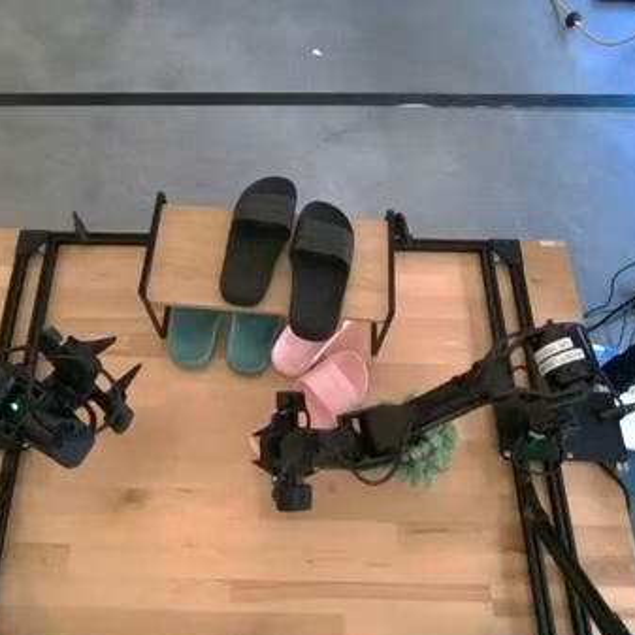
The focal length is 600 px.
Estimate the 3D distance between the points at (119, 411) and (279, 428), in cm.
25.6
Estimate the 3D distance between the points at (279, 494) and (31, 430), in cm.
38.0
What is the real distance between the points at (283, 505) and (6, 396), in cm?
43.0
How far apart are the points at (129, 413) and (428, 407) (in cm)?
40.4
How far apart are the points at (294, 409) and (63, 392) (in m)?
0.347
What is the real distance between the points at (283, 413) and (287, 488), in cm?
11.4
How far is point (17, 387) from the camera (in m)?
0.759
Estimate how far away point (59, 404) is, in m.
0.814
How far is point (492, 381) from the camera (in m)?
0.696
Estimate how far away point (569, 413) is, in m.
0.883
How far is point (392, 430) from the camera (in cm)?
80.0
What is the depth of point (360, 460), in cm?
82.4
